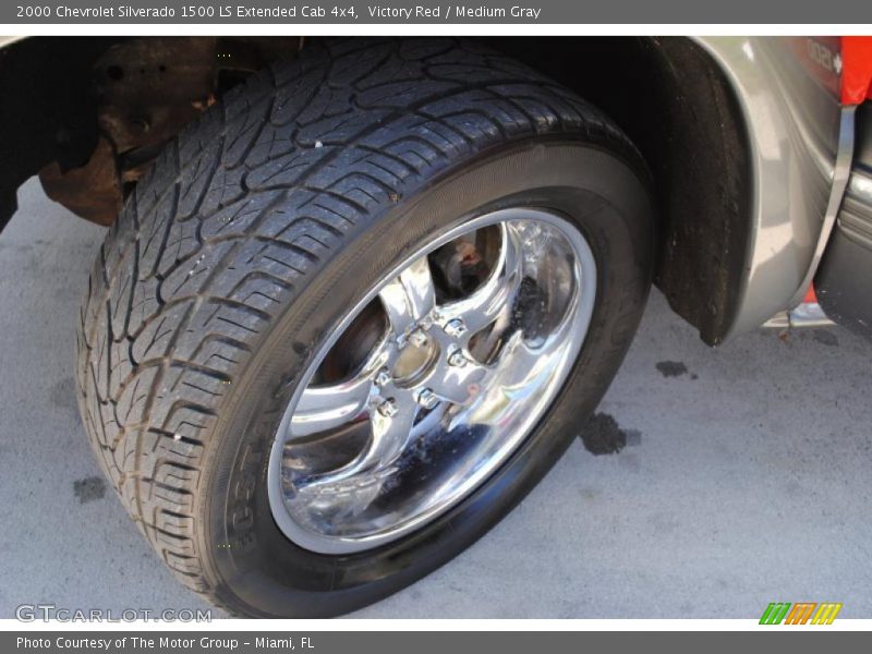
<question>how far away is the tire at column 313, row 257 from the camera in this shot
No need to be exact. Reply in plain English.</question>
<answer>The distance between the lens and the tire at column 313, row 257 is 148 centimeters.</answer>
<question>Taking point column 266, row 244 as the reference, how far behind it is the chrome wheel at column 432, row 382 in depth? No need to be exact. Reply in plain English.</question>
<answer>The distance from the camera to the chrome wheel at column 432, row 382 exceeds that to point column 266, row 244 by 31 centimeters.</answer>
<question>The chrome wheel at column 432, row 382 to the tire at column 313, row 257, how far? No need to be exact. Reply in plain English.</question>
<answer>Taking depth into account, the chrome wheel at column 432, row 382 and the tire at column 313, row 257 are 38 centimeters apart.</answer>
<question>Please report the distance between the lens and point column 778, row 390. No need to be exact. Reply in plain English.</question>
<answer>The estimated depth of point column 778, row 390 from the camera is 225 centimeters.</answer>
